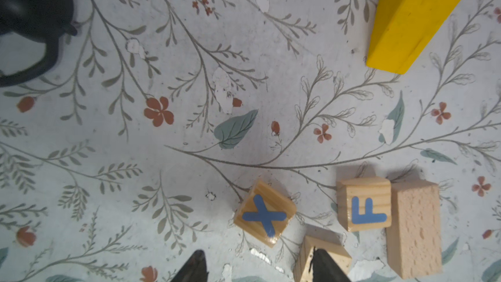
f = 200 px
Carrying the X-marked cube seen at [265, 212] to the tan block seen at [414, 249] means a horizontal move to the right in the frame.
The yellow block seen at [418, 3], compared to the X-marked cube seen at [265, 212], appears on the right side in the image.
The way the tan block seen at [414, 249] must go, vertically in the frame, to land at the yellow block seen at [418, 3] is up.
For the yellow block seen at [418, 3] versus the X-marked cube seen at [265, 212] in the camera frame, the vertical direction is up.
